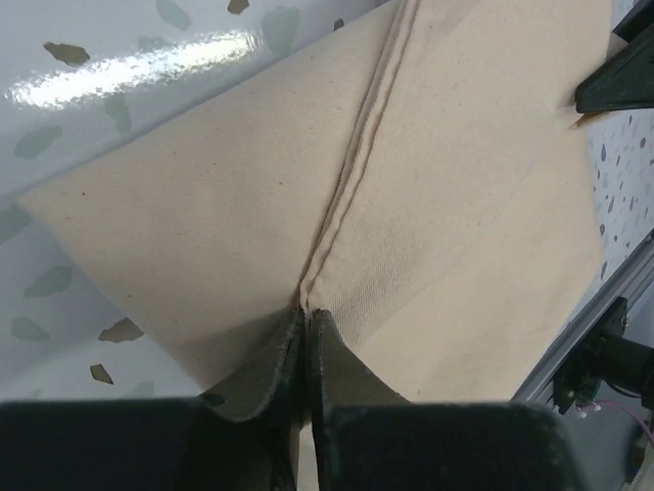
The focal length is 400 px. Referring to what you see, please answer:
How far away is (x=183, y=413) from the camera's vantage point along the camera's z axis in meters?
0.033

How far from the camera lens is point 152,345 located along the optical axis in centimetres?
18.1

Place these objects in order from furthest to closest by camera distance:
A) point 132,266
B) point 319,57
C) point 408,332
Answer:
point 408,332
point 319,57
point 132,266

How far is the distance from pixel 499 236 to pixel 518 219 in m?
0.021

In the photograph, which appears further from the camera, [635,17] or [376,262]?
[635,17]

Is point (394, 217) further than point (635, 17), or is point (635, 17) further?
point (635, 17)

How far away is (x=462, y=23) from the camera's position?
175mm

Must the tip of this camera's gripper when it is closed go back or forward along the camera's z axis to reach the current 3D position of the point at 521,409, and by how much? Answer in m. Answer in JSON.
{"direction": "back", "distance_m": 0.114}

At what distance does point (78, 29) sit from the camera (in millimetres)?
140

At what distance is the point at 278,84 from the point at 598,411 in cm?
72.6

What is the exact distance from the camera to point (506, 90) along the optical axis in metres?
0.196

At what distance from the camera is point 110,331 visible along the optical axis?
16.9 centimetres

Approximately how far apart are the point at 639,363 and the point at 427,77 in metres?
0.511

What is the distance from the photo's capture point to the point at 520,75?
0.198 metres

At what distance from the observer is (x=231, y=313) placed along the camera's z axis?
15.2 centimetres

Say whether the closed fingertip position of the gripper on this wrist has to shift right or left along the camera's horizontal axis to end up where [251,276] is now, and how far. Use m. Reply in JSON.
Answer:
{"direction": "left", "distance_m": 0.023}

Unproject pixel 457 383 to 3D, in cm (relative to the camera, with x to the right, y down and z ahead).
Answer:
(7.7, 8.3, 24.6)

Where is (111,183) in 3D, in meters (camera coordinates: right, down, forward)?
(-0.076, -0.022, 0.136)

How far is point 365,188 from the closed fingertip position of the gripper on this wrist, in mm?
57

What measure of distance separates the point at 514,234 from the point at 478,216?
0.061 m

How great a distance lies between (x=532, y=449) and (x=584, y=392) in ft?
2.091

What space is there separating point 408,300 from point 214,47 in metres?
0.143

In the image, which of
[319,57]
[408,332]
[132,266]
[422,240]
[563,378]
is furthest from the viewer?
[563,378]

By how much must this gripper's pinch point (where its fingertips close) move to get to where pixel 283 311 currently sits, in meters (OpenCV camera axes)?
(-0.012, 0.001, 0.012)

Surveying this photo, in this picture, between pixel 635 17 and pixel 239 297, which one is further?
pixel 635 17

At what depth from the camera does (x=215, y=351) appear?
15.1cm

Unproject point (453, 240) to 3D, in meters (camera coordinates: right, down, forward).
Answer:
(0.060, -0.004, 0.198)
